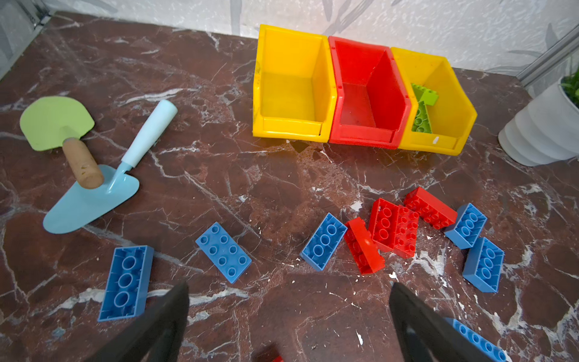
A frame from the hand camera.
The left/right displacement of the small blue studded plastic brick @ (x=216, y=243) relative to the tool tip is 3.4 inches to the left.
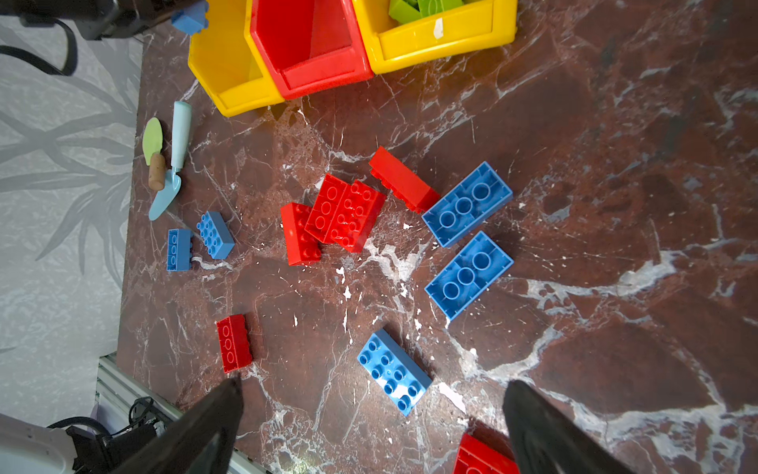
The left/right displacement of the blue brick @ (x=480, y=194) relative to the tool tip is 3.4 inches to the right.
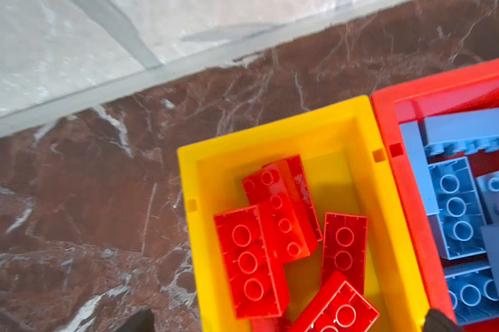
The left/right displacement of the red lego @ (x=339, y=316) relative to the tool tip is 1.3 inches to the right.
